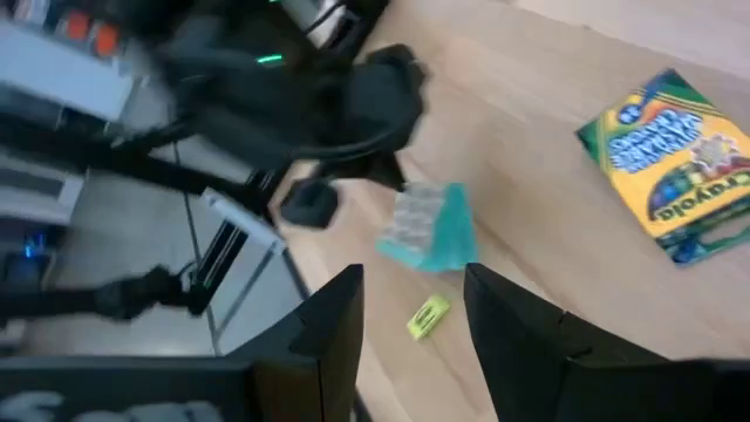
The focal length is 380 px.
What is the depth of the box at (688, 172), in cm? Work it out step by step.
True span ≈ 11.7 cm
Edges: (630, 93), (740, 242)
Span in pixels = √((740 - 630)² + (242 - 93)²) = 185 px
Depth = focal length × true span / span in pixels = 380 × 11.7 / 185 = 24.0 cm
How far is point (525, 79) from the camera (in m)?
0.361
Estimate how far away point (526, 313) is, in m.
0.073
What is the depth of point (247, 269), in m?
2.346
